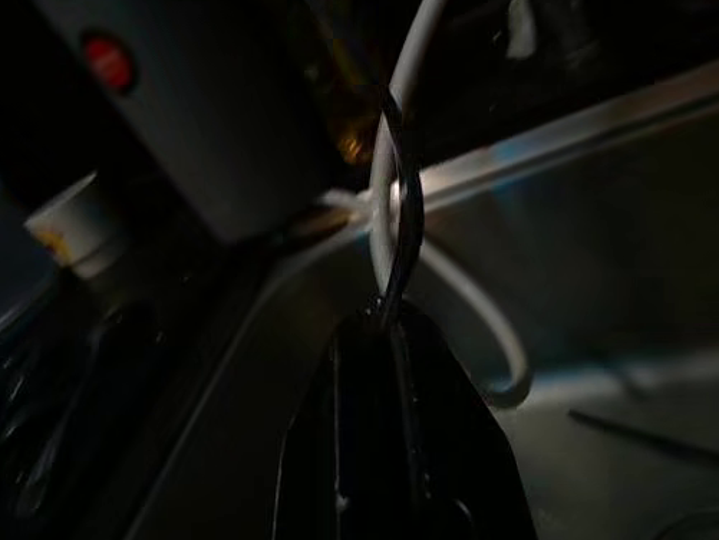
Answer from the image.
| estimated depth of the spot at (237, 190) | 0.435 metres |
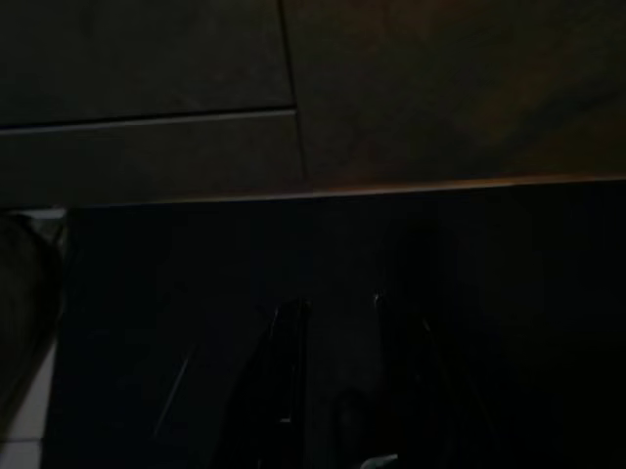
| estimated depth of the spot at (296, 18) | 0.300 metres |
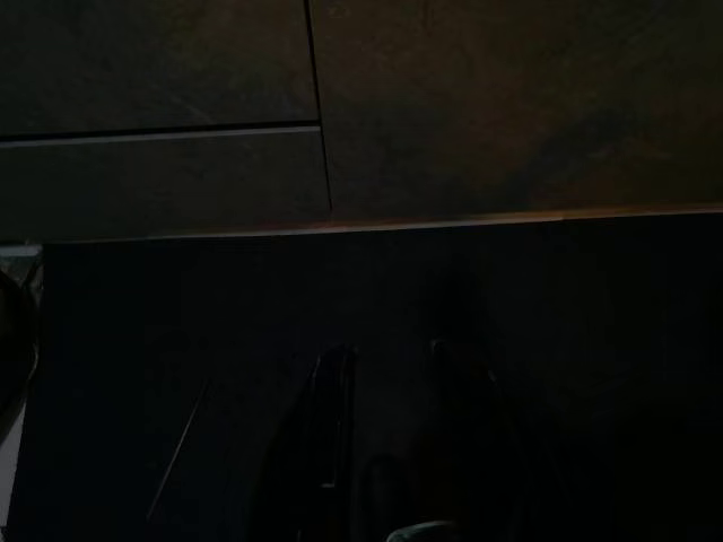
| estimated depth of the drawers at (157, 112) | 0.387 metres |
